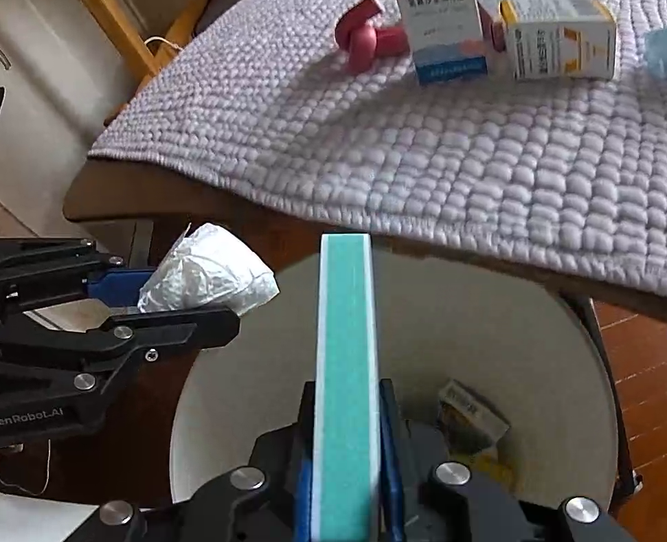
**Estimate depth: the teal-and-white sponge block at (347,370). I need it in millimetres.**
95 millimetres

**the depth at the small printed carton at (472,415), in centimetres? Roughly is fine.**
36 centimetres

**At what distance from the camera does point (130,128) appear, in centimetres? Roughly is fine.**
35 centimetres

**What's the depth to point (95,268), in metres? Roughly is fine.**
0.15 metres

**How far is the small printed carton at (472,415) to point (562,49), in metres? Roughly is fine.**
0.31 metres

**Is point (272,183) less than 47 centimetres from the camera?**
Yes

